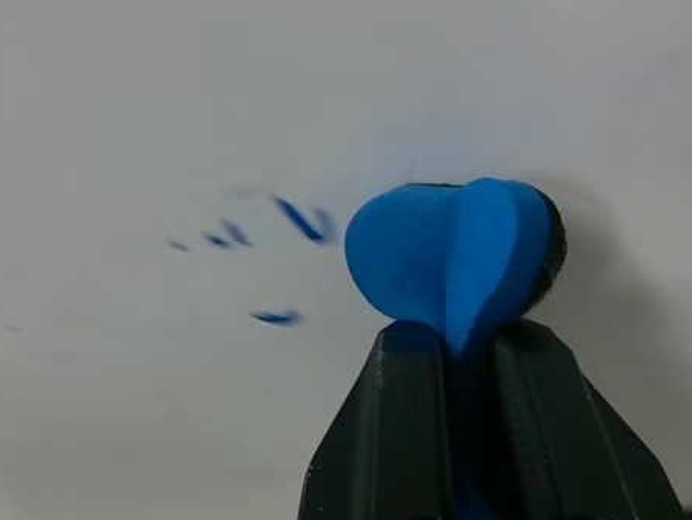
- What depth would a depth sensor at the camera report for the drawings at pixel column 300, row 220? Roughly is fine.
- 10 cm
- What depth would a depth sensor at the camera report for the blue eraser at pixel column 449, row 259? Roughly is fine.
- 9 cm
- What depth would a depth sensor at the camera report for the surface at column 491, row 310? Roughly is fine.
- 8 cm
